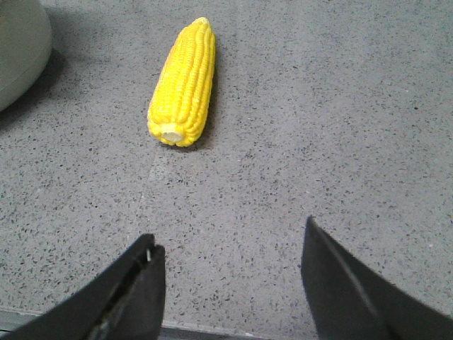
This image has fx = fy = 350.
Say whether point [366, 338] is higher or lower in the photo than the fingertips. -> In the photo, point [366, 338] appears lower than the fingertips.
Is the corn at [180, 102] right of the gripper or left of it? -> Left, I think.
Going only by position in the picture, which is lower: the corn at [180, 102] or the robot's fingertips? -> The robot's fingertips are lower in the picture.
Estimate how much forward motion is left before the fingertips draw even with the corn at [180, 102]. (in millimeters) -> Something like 194mm.
